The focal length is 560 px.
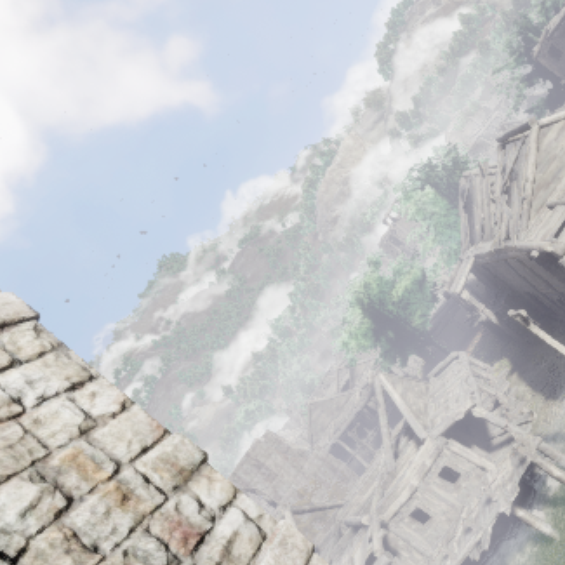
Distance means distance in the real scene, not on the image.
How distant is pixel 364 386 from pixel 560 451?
100ft

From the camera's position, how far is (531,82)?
143 feet

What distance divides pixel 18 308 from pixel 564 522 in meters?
22.8

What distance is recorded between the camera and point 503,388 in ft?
97.6

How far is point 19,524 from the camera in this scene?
10.2 ft

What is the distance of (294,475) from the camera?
4276 cm

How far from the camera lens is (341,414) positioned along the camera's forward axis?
55.1 metres

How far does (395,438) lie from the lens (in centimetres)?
3280

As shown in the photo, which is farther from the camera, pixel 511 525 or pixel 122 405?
pixel 511 525

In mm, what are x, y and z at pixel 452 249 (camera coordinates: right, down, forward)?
(13405, -2585, 41763)

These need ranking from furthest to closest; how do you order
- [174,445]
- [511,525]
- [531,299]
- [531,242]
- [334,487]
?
[334,487] → [531,299] → [511,525] → [531,242] → [174,445]

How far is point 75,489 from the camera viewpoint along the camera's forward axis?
11.3ft

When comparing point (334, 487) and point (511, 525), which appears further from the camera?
point (334, 487)

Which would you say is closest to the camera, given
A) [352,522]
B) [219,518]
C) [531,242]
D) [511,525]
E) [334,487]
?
[219,518]

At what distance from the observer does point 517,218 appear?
2297cm

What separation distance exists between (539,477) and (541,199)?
12335 mm

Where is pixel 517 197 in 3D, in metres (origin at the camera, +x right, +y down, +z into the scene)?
(10.40, -3.76, 23.13)

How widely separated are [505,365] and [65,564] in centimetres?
3346

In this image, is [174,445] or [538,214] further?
[538,214]

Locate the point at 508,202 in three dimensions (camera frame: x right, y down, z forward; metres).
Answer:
(10.56, -3.72, 24.45)

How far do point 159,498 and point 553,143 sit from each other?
23.7 metres

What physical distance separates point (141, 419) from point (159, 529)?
88 cm

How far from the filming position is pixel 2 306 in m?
4.34
